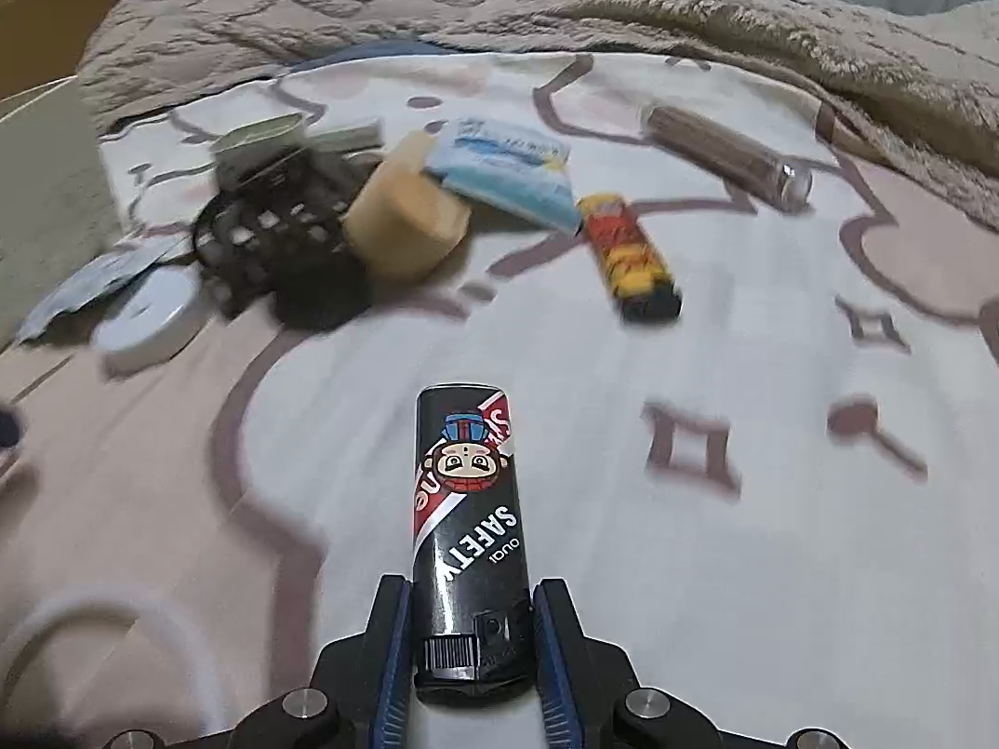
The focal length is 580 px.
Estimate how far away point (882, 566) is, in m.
0.11
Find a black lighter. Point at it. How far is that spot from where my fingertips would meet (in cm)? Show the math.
Where the fingertips would meet: at (478, 609), depth ≈ 12.9 cm
Black lighter: at (468, 515), depth ≈ 12.7 cm
Ahead = object depth − fingertip depth = 12.7 − 12.9 = -0.2 cm
Right of the fingertips ≈ -0.2 cm
Down from the fingertips ≈ -2.2 cm
Straight-line distance = √(ahead² + right² + down²) = √((-0.2)² + (-0.2)² + (-2.2)²) = 2.2 cm
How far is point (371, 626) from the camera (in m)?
0.10
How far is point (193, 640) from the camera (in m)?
0.12
